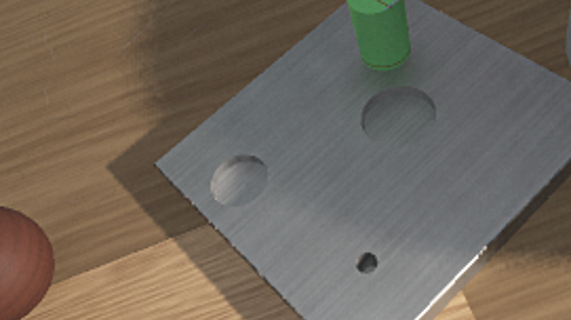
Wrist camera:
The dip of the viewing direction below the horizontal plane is 53°.
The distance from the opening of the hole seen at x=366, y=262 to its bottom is 0.011 m.
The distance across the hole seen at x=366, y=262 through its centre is 0.007 m.
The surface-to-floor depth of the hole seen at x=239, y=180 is 0.004 m.
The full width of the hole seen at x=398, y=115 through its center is 0.027 m.
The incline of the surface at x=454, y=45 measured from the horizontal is 0°.
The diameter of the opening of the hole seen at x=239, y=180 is 0.021 m.
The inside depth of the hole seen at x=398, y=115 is 0.005 m.
